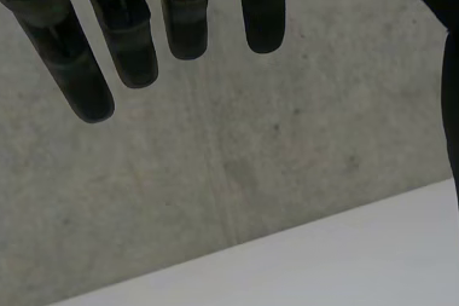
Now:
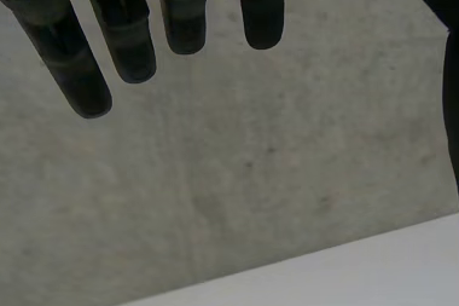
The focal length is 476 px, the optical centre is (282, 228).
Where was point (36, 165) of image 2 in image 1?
[71, 135]
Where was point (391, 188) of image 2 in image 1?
[418, 144]
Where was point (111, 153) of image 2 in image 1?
[142, 120]
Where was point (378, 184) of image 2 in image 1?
[405, 141]
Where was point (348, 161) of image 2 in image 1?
[374, 119]
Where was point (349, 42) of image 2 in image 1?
out of view
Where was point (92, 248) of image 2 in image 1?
[129, 215]
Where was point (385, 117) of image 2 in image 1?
[410, 73]
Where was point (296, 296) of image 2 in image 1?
[332, 252]
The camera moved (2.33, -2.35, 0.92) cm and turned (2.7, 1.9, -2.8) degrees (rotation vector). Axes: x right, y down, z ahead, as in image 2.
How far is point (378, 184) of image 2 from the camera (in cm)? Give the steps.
Same point in image 1: (405, 141)
Lens distortion: small
Without the rotation = (405, 141) rotated by (-2.7, -1.9, 2.8) degrees = (391, 170)
Parallax in y = 170 − 184 = -14 px
Pixels from centre = 170 − 228 = -58 px
Depth = (focal length × move down − pixels from centre × move ahead) / parallax = (476 × (-2.35) − (-58) × 0.92) / (-14) = (-1118.6 − (-53.36)) / (-14) = -1065.24 / (-14) = 76.1 cm
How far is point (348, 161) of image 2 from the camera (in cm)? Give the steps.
Same point in image 1: (374, 119)
Lens distortion: small
Without the rotation = (374, 119) rotated by (-2.7, -1.9, 2.8) degrees = (362, 147)
Parallax in x = 362 − 348 = 14 px
Pixels from centre = 362 − 282 = 80 px
Depth = (focal length × move right − pixels from centre × move ahead) / parallax = (476 × 2.33 − 80 × 0.92) / 14 = (1109.08 − 73.6) / 14 = 1035.48 / 14 = 74.0 cm
